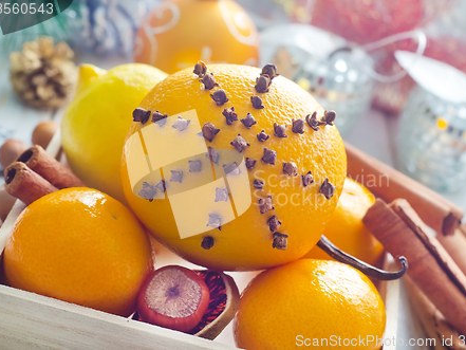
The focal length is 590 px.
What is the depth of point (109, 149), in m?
0.244
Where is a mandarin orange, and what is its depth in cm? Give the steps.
Location: (79, 251)
Edge pixels: (11, 234), (152, 269)
Size in pixels = sqrt((152 - 11)^2 + (269 - 234)^2) = 145 px
Physical size ≈ 5.2 cm
Depth = focal length * physical size / size in pixels = 590 * 5.2 / 145 = 21.2 cm
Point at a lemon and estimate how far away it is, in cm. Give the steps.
Location: (104, 122)
Edge pixels: (85, 182), (122, 66)
Size in pixels = sqrt((122 - 85)^2 + (182 - 66)^2) = 122 px
Physical size ≈ 5.2 cm
Depth = focal length * physical size / size in pixels = 590 * 5.2 / 122 = 25.1 cm
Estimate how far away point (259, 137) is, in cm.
20.5
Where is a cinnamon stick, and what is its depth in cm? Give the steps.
Location: (405, 189)
Edge pixels: (347, 154), (459, 223)
Size in pixels = sqrt((459 - 347)^2 + (223 - 154)^2) = 132 px
Physical size ≈ 6.6 cm
Depth = focal length * physical size / size in pixels = 590 * 6.6 / 132 = 29.5 cm
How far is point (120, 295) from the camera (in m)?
0.215
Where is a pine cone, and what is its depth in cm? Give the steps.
Location: (43, 73)
Edge pixels: (38, 38), (49, 108)
Size in pixels = sqrt((49 - 38)^2 + (108 - 38)^2) = 71 px
Physical size ≈ 4.5 cm
Depth = focal length * physical size / size in pixels = 590 * 4.5 / 71 = 37.4 cm
